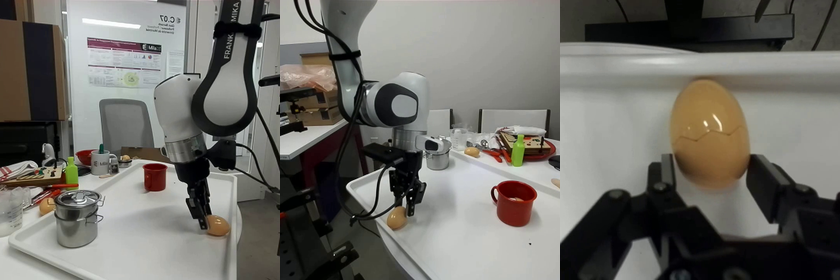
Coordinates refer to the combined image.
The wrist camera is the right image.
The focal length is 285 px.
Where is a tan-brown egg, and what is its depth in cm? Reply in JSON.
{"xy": [710, 128], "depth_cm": 15.6}
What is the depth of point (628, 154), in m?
0.21
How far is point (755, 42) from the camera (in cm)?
93.0
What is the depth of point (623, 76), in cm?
19.3
